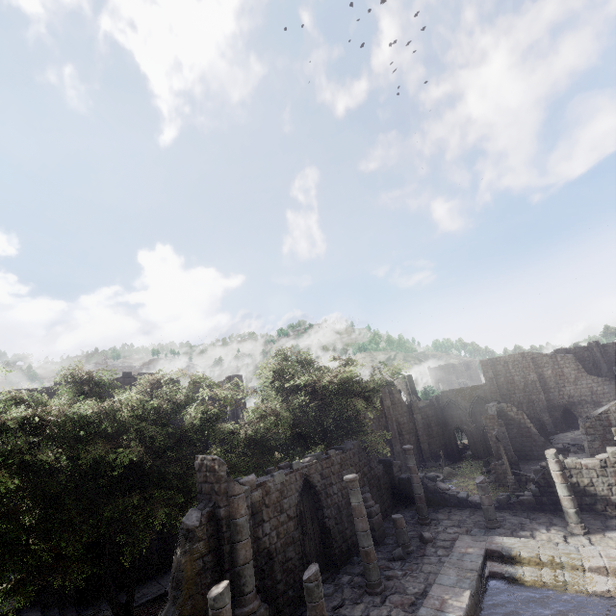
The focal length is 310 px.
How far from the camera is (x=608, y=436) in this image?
77.6 feet

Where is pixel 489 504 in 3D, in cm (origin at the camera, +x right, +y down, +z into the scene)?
(918, 996, 1558)

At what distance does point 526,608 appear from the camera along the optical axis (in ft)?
33.0

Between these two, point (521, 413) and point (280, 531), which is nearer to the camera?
point (280, 531)

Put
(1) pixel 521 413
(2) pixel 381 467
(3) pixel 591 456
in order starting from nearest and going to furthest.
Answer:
1. (2) pixel 381 467
2. (3) pixel 591 456
3. (1) pixel 521 413

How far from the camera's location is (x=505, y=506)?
17281 mm

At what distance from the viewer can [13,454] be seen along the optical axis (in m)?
9.41

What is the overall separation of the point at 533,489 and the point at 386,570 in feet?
31.4

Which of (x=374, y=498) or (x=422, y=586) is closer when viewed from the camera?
(x=422, y=586)

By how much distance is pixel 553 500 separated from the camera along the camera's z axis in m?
16.1

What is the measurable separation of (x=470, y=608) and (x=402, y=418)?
120ft

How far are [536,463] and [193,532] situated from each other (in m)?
36.6

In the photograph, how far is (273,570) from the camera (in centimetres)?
1138

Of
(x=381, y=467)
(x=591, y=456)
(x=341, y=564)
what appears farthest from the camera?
(x=591, y=456)

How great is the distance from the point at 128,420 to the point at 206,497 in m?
4.86

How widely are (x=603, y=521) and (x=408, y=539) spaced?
898 cm

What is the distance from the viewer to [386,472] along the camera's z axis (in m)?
21.0

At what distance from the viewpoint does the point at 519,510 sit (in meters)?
16.9

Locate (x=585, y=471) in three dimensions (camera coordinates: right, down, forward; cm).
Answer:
(1404, 825, 1558)

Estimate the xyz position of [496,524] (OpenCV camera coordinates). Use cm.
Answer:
(936, 1075, 1532)

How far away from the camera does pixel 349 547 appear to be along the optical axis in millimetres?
15039

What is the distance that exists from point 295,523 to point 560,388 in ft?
145
